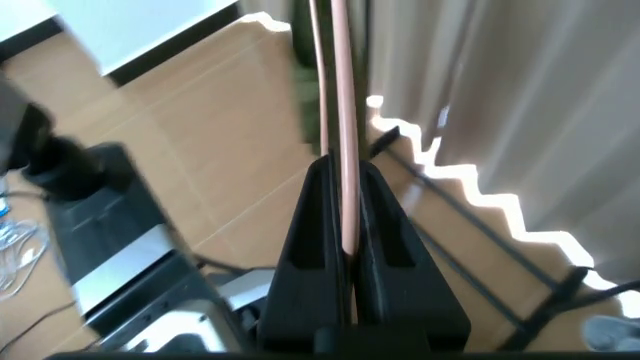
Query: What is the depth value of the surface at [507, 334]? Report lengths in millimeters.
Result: 872 mm.
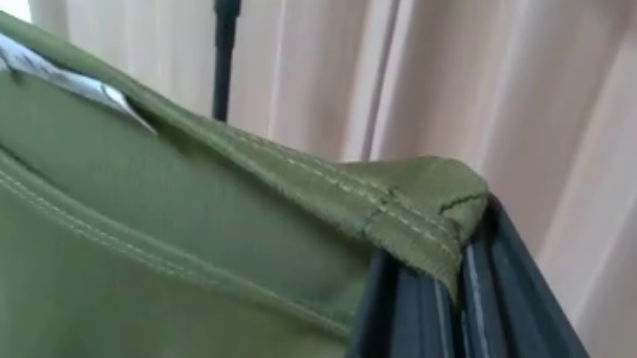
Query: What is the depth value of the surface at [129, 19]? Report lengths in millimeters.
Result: 1155 mm.
